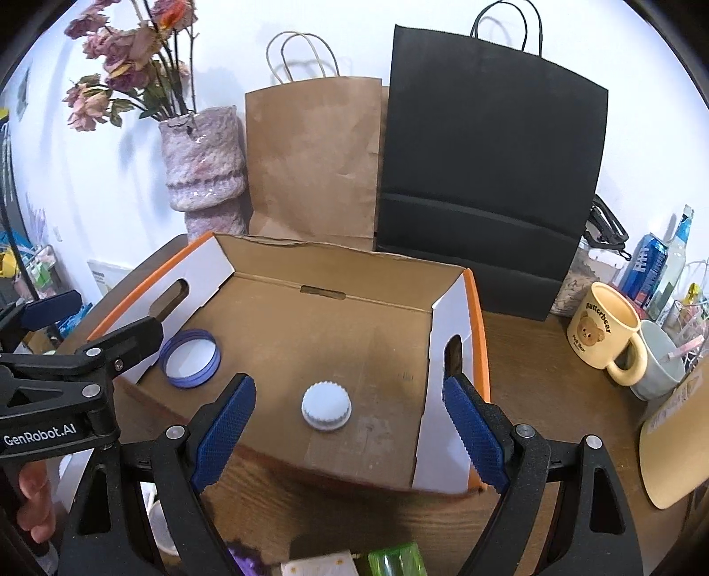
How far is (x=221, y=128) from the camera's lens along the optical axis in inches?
11.24

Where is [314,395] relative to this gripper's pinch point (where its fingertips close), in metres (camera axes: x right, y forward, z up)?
(-0.030, 0.077, -0.040)

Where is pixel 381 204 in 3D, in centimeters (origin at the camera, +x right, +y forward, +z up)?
(3.4, 28.5, 10.5)

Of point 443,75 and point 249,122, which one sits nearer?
point 443,75

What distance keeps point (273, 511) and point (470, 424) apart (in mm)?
156

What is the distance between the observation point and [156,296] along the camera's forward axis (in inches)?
9.52

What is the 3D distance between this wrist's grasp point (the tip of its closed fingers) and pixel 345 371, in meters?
0.122

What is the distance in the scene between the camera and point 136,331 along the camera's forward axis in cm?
9.6

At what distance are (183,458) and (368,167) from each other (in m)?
0.331

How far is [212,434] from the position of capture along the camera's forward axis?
0.226ft

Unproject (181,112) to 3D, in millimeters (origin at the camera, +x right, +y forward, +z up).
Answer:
(-225, 244, 249)

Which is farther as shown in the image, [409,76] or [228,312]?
[228,312]

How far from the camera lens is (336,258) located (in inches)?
11.92

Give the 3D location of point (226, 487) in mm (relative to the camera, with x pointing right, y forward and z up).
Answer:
(-94, 153, -141)

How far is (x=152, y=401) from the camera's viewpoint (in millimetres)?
146

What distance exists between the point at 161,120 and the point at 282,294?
335 mm

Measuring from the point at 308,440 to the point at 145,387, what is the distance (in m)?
0.177

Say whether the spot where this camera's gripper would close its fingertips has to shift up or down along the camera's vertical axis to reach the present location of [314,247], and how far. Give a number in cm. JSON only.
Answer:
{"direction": "up", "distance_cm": 9.7}

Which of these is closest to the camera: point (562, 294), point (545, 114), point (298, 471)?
point (298, 471)

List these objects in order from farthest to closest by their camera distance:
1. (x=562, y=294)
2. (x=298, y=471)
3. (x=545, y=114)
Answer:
1. (x=562, y=294)
2. (x=545, y=114)
3. (x=298, y=471)

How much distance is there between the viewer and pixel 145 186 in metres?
0.462

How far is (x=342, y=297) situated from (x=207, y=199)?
0.774 ft

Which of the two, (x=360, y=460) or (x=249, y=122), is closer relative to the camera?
(x=360, y=460)

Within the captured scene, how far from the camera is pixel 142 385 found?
0.209 meters

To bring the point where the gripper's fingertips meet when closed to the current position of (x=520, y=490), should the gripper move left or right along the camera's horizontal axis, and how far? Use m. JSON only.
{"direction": "right", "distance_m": 0.040}

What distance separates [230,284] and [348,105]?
277 mm

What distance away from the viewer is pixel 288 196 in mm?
349
